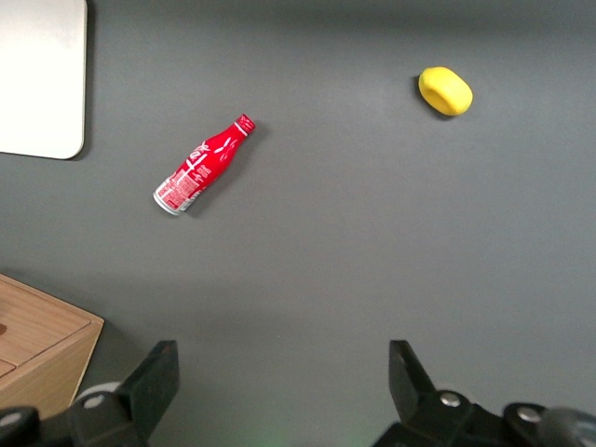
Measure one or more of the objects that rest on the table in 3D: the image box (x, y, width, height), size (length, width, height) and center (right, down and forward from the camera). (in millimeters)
- yellow lemon: [418, 67, 55, 48], [84, 51, 42], [218, -199, 539] mm
- red bottle: [154, 115, 101, 100], [184, 49, 59], [-135, -90, 551] mm

